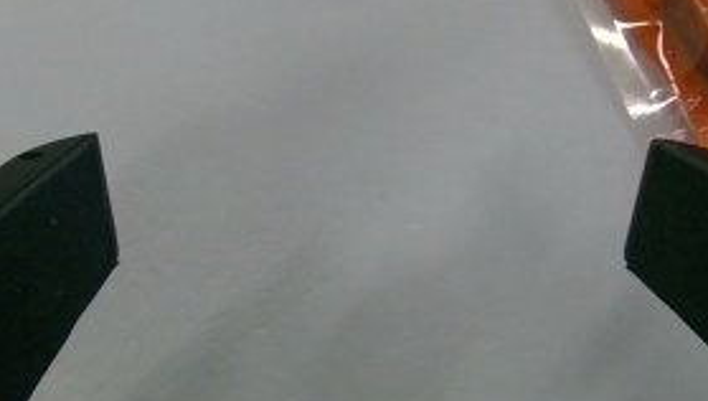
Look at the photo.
[INFO] sensor-to-point (478, 115) distance (m): 0.158
[INFO] sensor-to-point (214, 376) distance (m): 0.125
[INFO] estimated depth of point (321, 181) (m): 0.148
[INFO] how much farther point (107, 21) is than point (579, 214) (m): 0.035
[INFO] more distant: point (1, 92) or point (704, 389): point (1, 92)
[INFO] distance from point (704, 389) to point (478, 115) (m): 0.084
